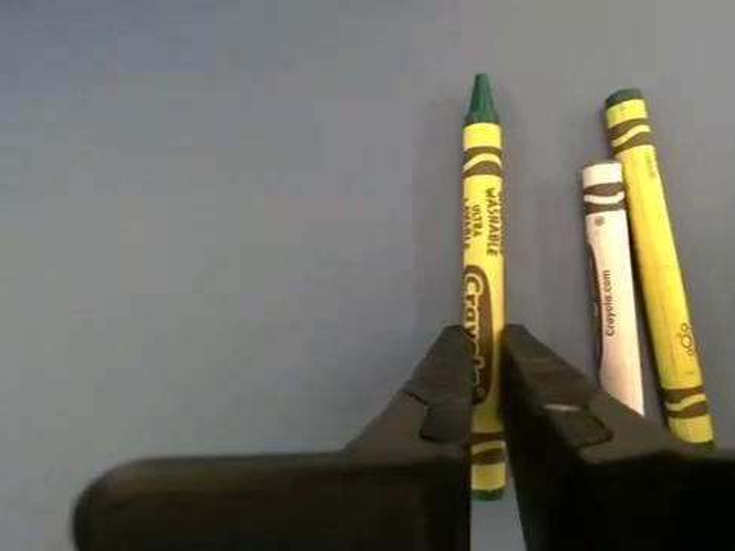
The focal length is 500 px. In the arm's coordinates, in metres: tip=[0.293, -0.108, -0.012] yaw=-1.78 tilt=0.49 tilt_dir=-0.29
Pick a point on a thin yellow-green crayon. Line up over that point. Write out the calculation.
Thin yellow-green crayon: pixel (480, 244)
Going straight down, the gripper lands at: (483, 359)
Offset right in the picture ≈ -0.002 m
Offset up in the picture ≈ 0.024 m
Picture right, in the arm's axes = (cos(yaw), sin(yaw)) = (cos(-1.78), sin(-1.78)) = (-0.208, -0.978)
Picture up, in the arm's axes = (-sin(yaw), cos(yaw)) = (0.978, -0.208)
Move = offset right × picture right + offset up × picture up = -0.002 × (-0.208, -0.978) + 0.024 × (0.978, -0.208) = (0.024, -0.003) m
Goal = tip + move = (0.293, -0.108) + (0.024, -0.003) = (0.317, -0.111) m
Length of the move = √(0.024² + (-0.003)²) = 0.024 m
Lined up already (within 0.02 m)? 0.024 ≥ 0.02, so no
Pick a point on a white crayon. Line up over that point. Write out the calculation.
White crayon: pixel (610, 291)
Going straight down, the gripper lands at: (483, 359)
Offset right in the picture ≈ 0.026 m
Offset up in the picture ≈ 0.015 m
Picture right, in the arm's axes = (cos(yaw), sin(yaw)) = (cos(-1.78), sin(-1.78)) = (-0.208, -0.978)
Picture up, in the arm's axes = (-sin(yaw), cos(yaw)) = (0.978, -0.208)
Move = offset right × picture right + offset up × picture up = 0.026 × (-0.208, -0.978) + 0.015 × (0.978, -0.208) = (0.009, -0.029) m
Goal = tip + move = (0.293, -0.108) + (0.009, -0.029) = (0.302, -0.137) m
Length of the move = √(0.009² + (-0.029)²) = 0.030 m
Lined up already (within 0.02 m)? 0.030 ≥ 0.02, so no
